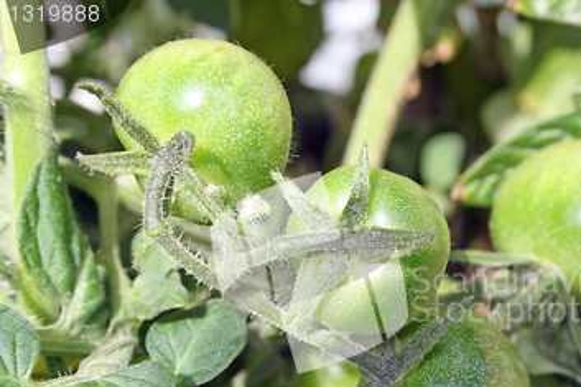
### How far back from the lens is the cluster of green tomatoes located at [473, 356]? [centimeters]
17.0 centimeters

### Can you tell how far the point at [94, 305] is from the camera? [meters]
0.178 meters

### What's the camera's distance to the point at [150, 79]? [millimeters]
162 millimeters

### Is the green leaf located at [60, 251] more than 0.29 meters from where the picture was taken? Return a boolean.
False

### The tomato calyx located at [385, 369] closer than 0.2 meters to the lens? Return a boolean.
True

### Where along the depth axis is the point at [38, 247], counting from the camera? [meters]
0.173 meters

